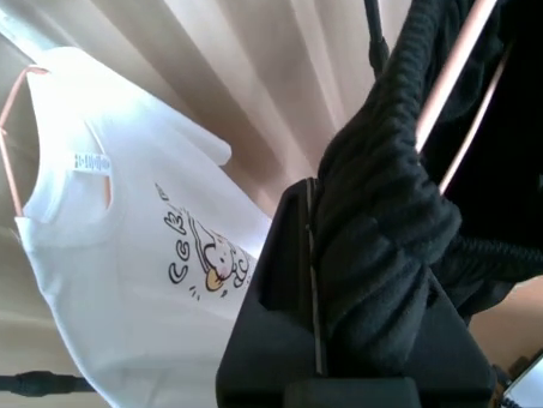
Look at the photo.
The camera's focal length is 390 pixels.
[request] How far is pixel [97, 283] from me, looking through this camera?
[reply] Pixel [97, 283] sits 370 millimeters from the camera.
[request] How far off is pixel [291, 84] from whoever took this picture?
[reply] From the lens, pixel [291, 84] is about 952 millimeters away.
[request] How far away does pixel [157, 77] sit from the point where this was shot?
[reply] From the lens, pixel [157, 77] is about 758 millimeters away.
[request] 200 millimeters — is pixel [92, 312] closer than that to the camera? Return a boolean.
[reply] False
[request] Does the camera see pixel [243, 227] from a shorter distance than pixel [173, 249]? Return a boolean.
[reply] False
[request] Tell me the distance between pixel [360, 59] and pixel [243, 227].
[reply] Taking depth into account, pixel [360, 59] and pixel [243, 227] are 583 millimeters apart.
